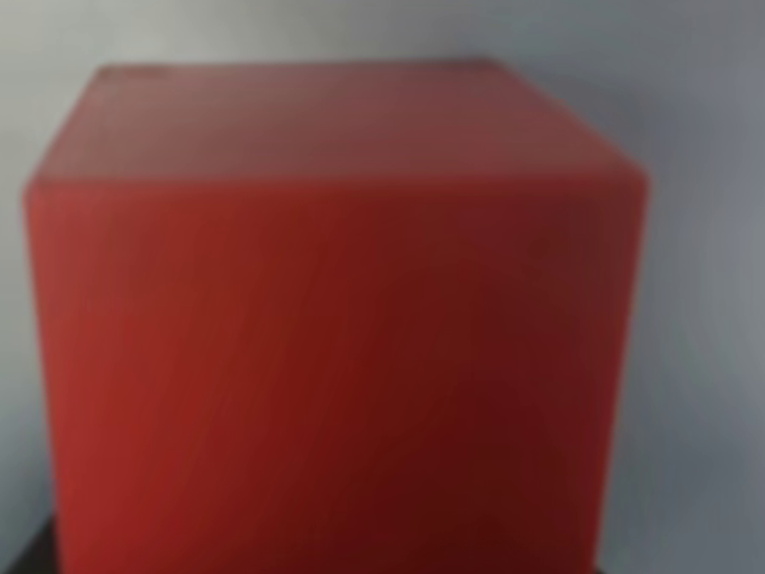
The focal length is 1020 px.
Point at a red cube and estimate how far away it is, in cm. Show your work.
Pixel: (335, 287)
Edges: (45, 372), (620, 363)
Size in pixels = √((620 − 45)² + (372 − 363)²) = 575 px
Real size ≈ 4.2 cm
Depth = focal length × real size / size in pixels = 1020 × 4.2 / 575 = 7.5 cm
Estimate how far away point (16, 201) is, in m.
0.107
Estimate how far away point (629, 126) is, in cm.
10.9
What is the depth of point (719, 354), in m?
0.120
